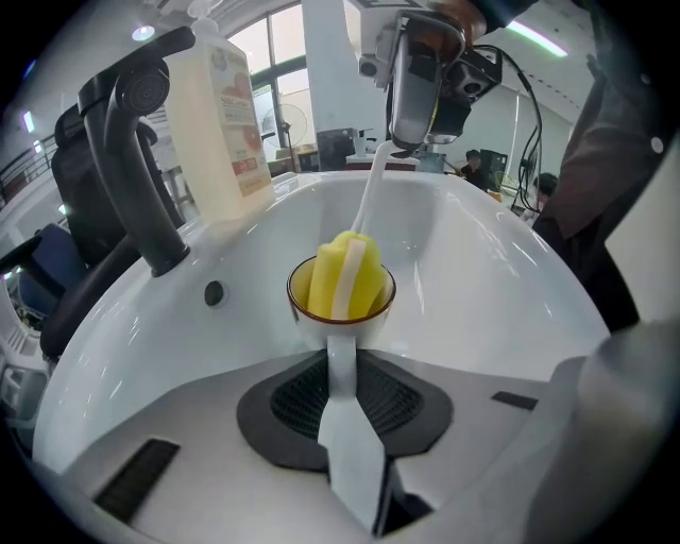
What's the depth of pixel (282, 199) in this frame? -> around 20.8 cm
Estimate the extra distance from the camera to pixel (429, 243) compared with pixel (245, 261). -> around 9.0 cm
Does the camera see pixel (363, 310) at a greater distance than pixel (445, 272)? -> no
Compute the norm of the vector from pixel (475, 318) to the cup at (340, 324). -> around 12.0 cm
